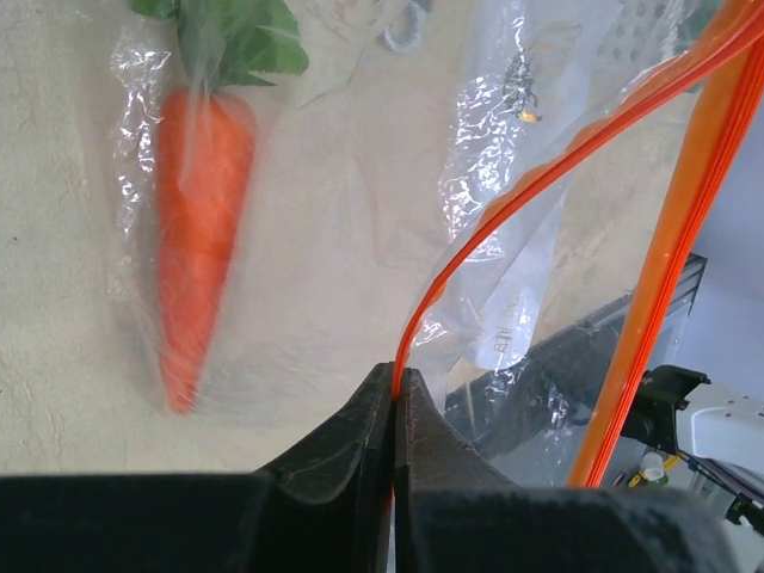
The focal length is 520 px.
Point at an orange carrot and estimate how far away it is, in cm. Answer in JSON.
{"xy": [208, 124], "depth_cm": 25.9}
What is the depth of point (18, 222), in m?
0.228
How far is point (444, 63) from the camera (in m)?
0.334
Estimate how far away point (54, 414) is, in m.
0.273
